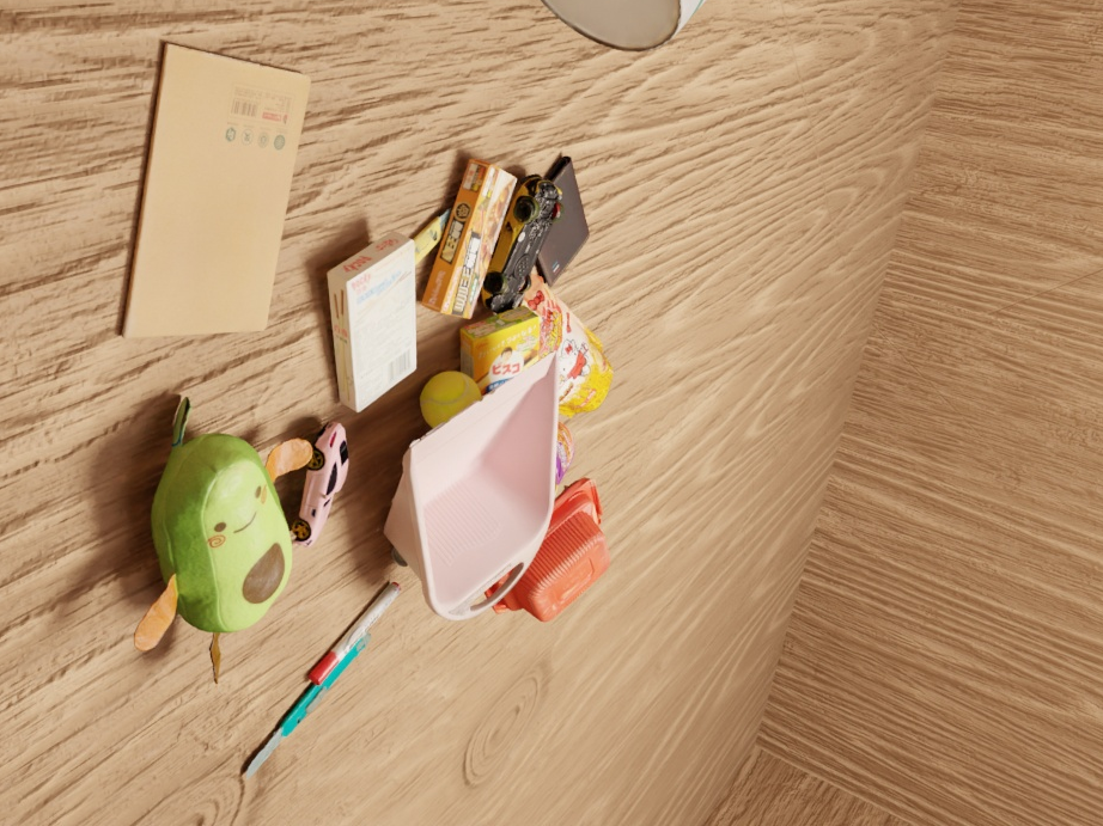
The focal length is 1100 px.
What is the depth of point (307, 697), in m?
1.159
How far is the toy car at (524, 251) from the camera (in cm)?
117.6
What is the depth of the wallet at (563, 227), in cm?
125.9
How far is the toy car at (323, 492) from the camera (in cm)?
101.7
